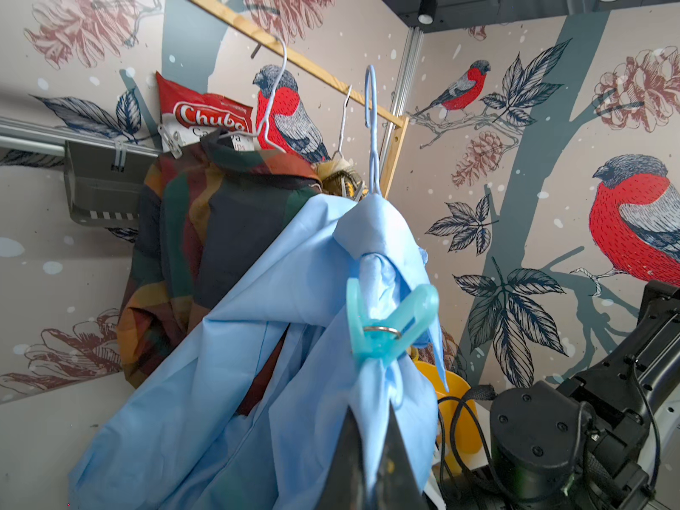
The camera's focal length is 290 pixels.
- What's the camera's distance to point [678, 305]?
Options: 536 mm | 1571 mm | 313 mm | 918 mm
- 313 mm
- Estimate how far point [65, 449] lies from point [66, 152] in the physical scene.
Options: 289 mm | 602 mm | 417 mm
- 417 mm
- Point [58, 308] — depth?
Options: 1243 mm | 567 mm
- 567 mm
